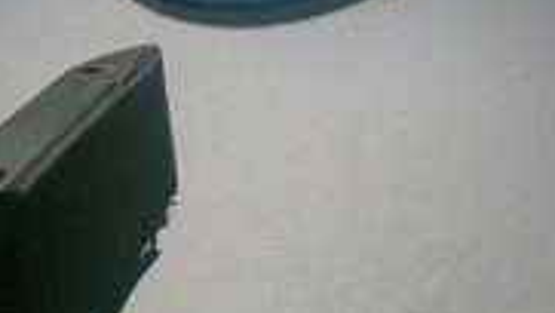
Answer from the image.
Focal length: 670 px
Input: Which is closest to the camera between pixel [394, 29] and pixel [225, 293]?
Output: pixel [225, 293]
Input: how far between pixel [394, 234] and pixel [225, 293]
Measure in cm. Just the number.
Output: 4.3
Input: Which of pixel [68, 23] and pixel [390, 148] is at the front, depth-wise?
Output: pixel [390, 148]
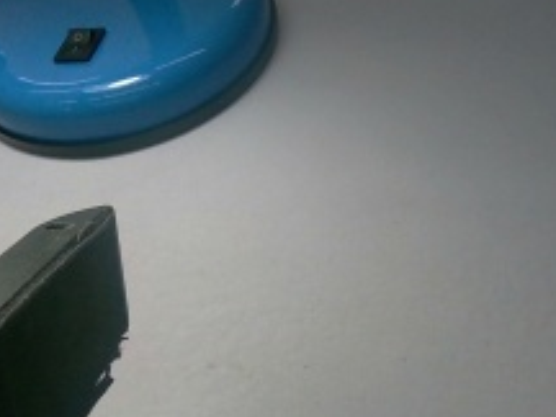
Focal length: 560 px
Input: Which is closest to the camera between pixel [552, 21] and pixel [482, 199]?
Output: pixel [482, 199]
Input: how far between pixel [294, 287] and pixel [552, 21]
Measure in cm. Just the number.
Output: 16.8
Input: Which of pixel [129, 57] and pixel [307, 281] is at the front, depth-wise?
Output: pixel [307, 281]
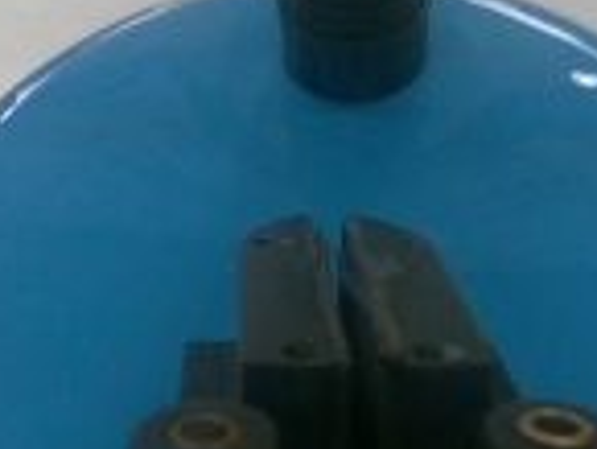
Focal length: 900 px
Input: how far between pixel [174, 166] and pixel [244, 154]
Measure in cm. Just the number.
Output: 1.1
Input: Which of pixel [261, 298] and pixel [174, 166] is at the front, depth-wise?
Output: pixel [261, 298]
